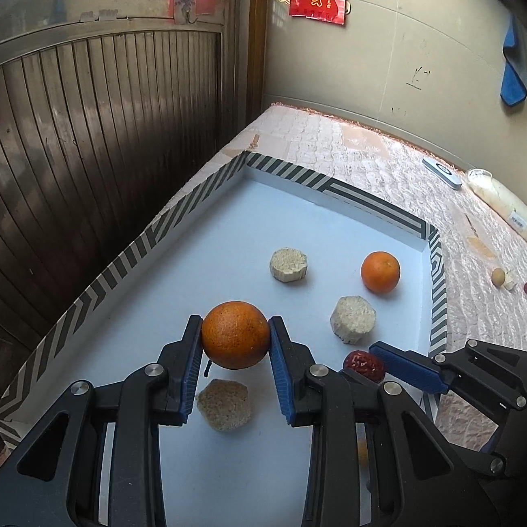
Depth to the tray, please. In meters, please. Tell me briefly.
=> I'd say 0.202 m.
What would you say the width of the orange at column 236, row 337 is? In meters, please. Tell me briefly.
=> It measures about 0.030 m.
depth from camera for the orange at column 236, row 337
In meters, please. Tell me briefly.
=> Around 0.100 m.
